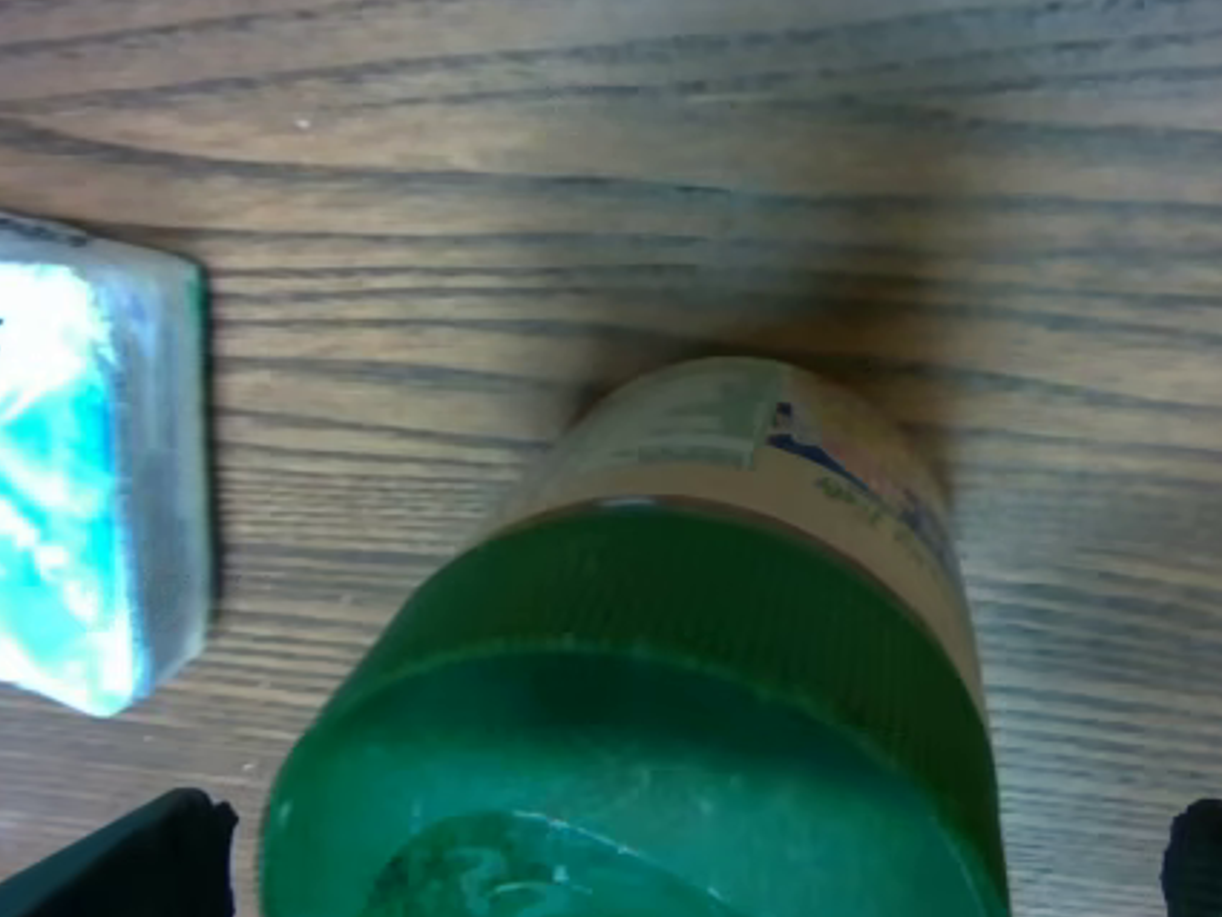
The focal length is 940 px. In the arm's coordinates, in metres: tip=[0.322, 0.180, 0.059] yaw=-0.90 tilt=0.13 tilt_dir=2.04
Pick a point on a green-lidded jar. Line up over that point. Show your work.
Green-lidded jar: pixel (631, 817)
Where the gripper would land: (720, 842)
Error right in the picture ≈ -0.005 m
Error up in the picture ≈ 0.018 m
Picture right, in the arm's axes = (cos(yaw), sin(yaw)) = (cos(-0.90), sin(-0.90)) = (0.622, -0.783)
Picture up, in the arm's axes = (-sin(yaw), cos(yaw)) = (0.783, 0.622)
Move = error right × picture right + error up × picture up = -0.005 × (0.622, -0.783) + 0.018 × (0.783, 0.622) = (0.011, 0.015) m
Goal = tip + move = (0.322, 0.180) + (0.011, 0.015) = (0.333, 0.195) m
Length of the move = √(0.011² + 0.015²) = 0.019 m
Lined up before moving (within 0.02 m)? 0.019 < 0.02, so yes
